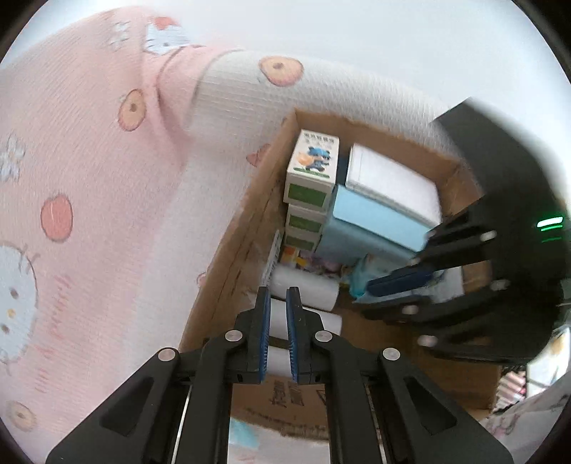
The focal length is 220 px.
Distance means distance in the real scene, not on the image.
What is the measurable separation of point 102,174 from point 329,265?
1.256ft

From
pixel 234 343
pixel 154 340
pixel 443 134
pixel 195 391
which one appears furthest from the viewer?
pixel 154 340

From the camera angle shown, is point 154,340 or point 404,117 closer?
point 404,117

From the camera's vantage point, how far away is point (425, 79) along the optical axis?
23.1cm

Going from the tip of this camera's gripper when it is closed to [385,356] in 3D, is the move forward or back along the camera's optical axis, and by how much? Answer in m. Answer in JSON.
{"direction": "back", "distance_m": 0.067}

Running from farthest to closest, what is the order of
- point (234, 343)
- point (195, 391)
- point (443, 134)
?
point (443, 134) > point (234, 343) > point (195, 391)

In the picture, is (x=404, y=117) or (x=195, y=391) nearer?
(x=195, y=391)

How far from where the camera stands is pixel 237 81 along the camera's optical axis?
0.776 feet

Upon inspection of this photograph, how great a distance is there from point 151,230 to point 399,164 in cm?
41.4

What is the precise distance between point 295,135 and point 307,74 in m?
0.088

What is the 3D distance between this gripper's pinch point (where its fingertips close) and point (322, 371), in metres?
0.070

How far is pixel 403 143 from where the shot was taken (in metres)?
0.231

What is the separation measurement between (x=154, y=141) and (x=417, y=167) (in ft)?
1.377

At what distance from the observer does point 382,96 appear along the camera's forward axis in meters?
0.214

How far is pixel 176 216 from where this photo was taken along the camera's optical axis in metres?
0.370

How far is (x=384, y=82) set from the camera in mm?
216

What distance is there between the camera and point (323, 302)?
0.278 metres

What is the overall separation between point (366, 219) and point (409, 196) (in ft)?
0.246

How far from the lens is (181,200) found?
38.1 cm

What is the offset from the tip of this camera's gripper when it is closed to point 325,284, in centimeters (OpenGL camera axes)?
(5.8, -2.7, -15.4)

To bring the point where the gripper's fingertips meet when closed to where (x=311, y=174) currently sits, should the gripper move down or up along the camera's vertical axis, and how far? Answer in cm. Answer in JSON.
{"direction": "up", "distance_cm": 10.0}

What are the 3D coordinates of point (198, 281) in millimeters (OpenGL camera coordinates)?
(-132, -68, -326)

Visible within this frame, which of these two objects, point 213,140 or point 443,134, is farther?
point 213,140

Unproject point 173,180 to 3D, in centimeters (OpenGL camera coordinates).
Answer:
(-20.7, 11.1, -37.1)

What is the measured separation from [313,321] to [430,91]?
15.02 inches

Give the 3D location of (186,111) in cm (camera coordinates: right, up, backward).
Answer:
(-15.0, 19.9, -27.8)

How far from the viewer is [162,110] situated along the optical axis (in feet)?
0.905
